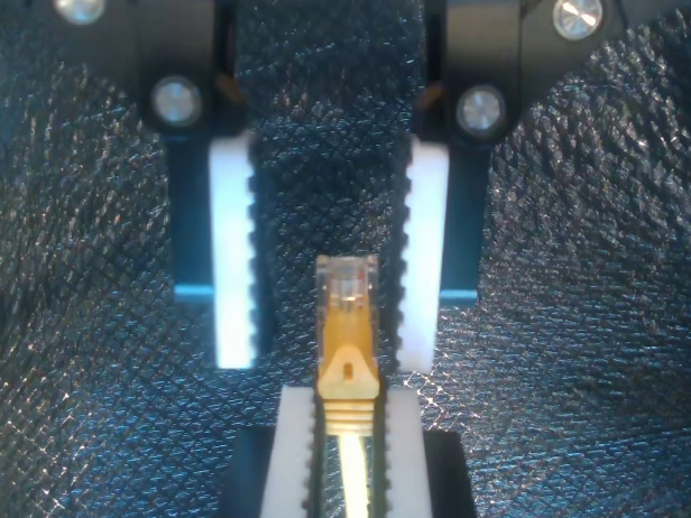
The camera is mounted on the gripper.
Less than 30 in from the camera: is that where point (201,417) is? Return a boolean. true
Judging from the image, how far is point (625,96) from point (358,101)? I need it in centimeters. 15.8 cm
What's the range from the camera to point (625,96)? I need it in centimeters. 40.4 cm
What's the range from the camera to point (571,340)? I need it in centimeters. 40.4 cm
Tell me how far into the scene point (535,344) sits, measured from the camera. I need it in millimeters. 404 mm
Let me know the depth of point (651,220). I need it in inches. 15.9 in
